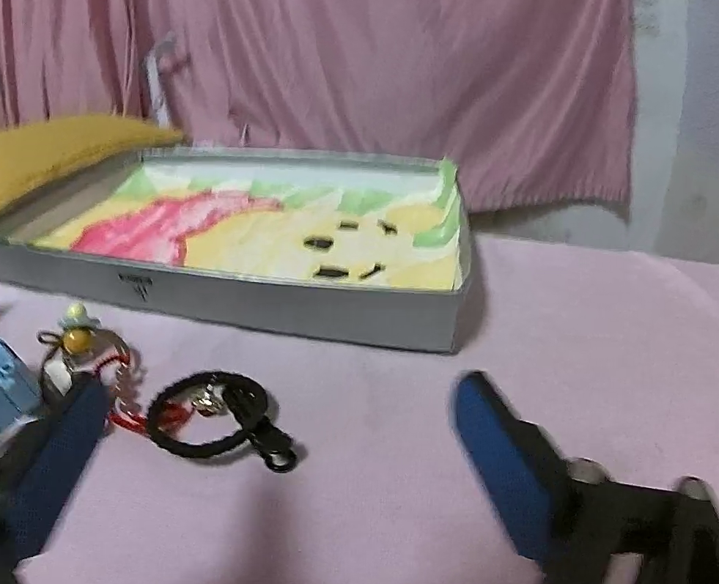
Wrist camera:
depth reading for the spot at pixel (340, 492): 0.168 m.
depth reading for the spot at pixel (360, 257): 0.322 m.
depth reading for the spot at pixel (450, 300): 0.218 m.
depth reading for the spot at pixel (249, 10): 1.176 m.
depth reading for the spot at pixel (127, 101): 1.346 m.
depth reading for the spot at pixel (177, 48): 1.293 m.
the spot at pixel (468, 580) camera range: 0.136 m.
